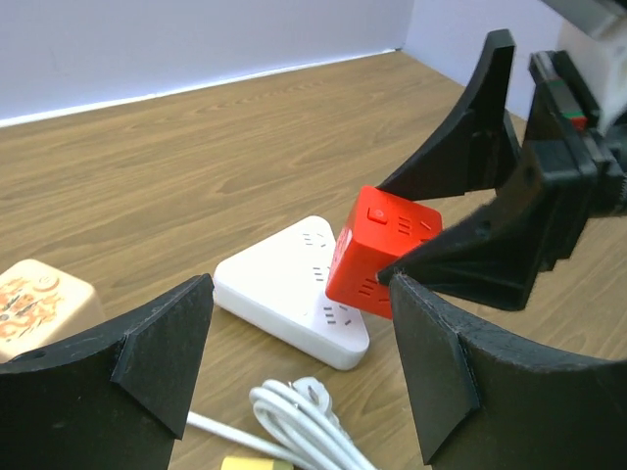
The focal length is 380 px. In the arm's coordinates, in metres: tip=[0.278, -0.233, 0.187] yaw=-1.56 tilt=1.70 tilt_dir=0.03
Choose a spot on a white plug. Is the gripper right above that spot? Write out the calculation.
White plug: pixel (270, 284)
Spot straight below the gripper: (282, 420)
Offset right in the picture ≈ -0.016 m
Offset up in the picture ≈ 0.102 m
Picture right, in the arm's axes = (cos(yaw), sin(yaw)) = (cos(-1.56), sin(-1.56)) = (0.011, -1.000)
Picture up, in the arm's axes = (-sin(yaw), cos(yaw)) = (1.000, 0.011)
Move = offset right · picture right + offset up · picture up = -0.016 · (0.011, -1.000) + 0.102 · (1.000, 0.011) = (0.102, 0.017) m
New position = tip + move = (0.278, -0.233) + (0.102, 0.017) = (0.380, -0.216) m
Length of the move = √(0.102² + 0.017²) = 0.103 m
Lined up (within 0.02 m)? 0.103 ≥ 0.02, so no
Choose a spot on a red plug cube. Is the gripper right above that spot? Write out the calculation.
Red plug cube: pixel (386, 225)
Spot straight below the gripper: (282, 420)
Offset right in the picture ≈ 0.055 m
Offset up in the picture ≈ 0.082 m
Picture right, in the arm's axes = (cos(yaw), sin(yaw)) = (cos(-1.56), sin(-1.56)) = (0.011, -1.000)
Picture up, in the arm's axes = (-sin(yaw), cos(yaw)) = (1.000, 0.011)
Move = offset right · picture right + offset up · picture up = 0.055 · (0.011, -1.000) + 0.082 · (1.000, 0.011) = (0.083, -0.054) m
New position = tip + move = (0.278, -0.233) + (0.083, -0.054) = (0.361, -0.287) m
Length of the move = √(0.083² + (-0.054)²) = 0.099 m
Lined up (within 0.02 m)? 0.099 ≥ 0.02, so no
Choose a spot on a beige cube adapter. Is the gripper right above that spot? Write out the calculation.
Beige cube adapter: pixel (49, 305)
Spot straight below the gripper: (282, 420)
Offset right in the picture ≈ -0.143 m
Offset up in the picture ≈ 0.040 m
Picture right, in the arm's axes = (cos(yaw), sin(yaw)) = (cos(-1.56), sin(-1.56)) = (0.011, -1.000)
Picture up, in the arm's axes = (-sin(yaw), cos(yaw)) = (1.000, 0.011)
Move = offset right · picture right + offset up · picture up = -0.143 · (0.011, -1.000) + 0.040 · (1.000, 0.011) = (0.038, 0.143) m
New position = tip + move = (0.278, -0.233) + (0.038, 0.143) = (0.316, -0.090) m
Length of the move = √(0.038² + 0.143²) = 0.148 m
Lined up (within 0.02 m)? 0.148 ≥ 0.02, so no
